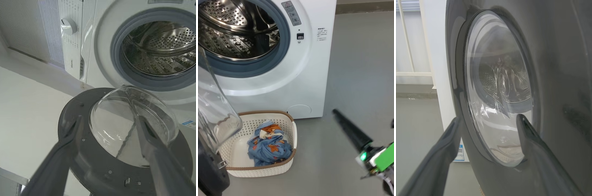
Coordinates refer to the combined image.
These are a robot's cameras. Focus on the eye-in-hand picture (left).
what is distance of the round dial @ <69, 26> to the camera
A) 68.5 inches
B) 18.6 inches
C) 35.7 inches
B) 18.6 inches

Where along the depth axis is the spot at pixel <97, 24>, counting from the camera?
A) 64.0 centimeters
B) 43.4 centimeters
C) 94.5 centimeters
B) 43.4 centimeters

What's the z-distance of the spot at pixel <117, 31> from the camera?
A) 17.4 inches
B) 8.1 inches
A) 17.4 inches

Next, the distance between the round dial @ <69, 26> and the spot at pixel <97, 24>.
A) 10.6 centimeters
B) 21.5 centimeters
A) 10.6 centimeters

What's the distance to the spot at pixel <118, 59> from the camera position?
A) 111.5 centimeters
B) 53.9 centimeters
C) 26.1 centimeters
B) 53.9 centimeters

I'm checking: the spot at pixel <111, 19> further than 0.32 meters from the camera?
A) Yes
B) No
A) Yes

